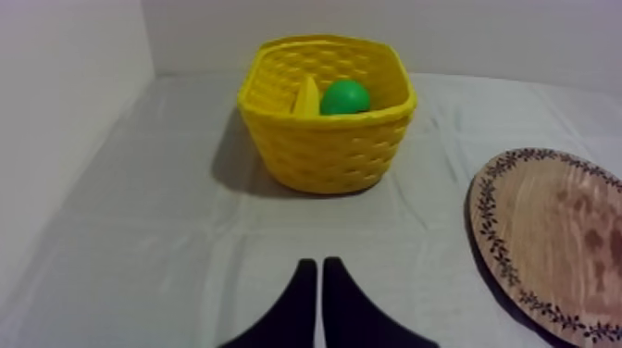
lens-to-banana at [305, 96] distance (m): 0.490
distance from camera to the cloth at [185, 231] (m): 0.366
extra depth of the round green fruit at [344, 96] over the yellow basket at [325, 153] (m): 0.104
